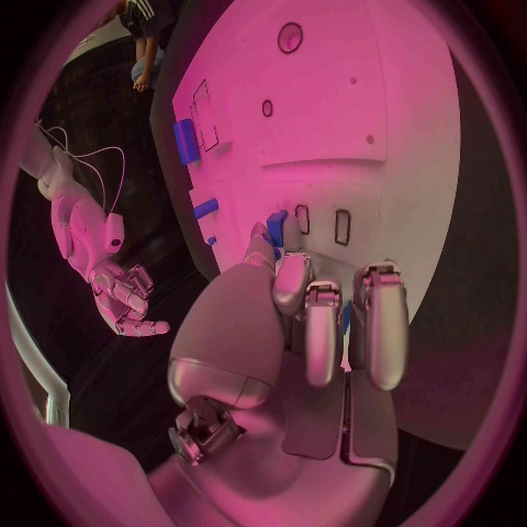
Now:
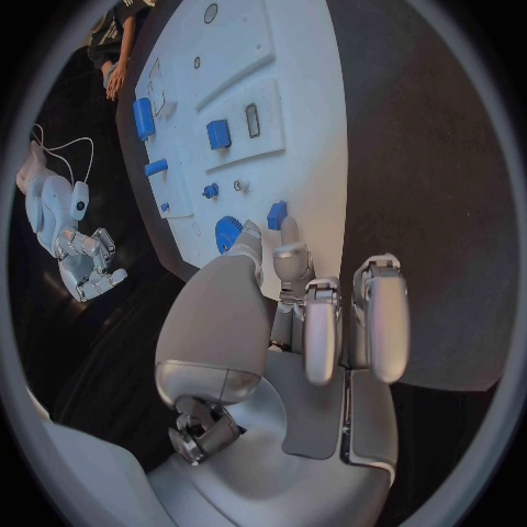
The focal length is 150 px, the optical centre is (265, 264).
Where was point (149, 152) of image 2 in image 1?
[194, 178]
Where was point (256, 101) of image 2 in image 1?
[352, 210]
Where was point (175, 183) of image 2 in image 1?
[226, 227]
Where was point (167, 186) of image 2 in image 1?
[216, 223]
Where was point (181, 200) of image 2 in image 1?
[233, 245]
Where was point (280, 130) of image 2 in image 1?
[371, 251]
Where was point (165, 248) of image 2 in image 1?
[203, 261]
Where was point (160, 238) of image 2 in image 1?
[199, 251]
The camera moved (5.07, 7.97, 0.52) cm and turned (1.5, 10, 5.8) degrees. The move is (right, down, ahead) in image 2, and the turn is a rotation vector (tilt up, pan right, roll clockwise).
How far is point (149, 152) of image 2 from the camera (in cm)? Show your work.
Same point in image 1: (194, 178)
Lens distortion: too large to triangulate
Depth ≈ 24.4 cm
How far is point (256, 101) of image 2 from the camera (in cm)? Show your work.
Same point in image 1: (352, 210)
Lens distortion: too large to triangulate
Depth ≈ 10.3 cm
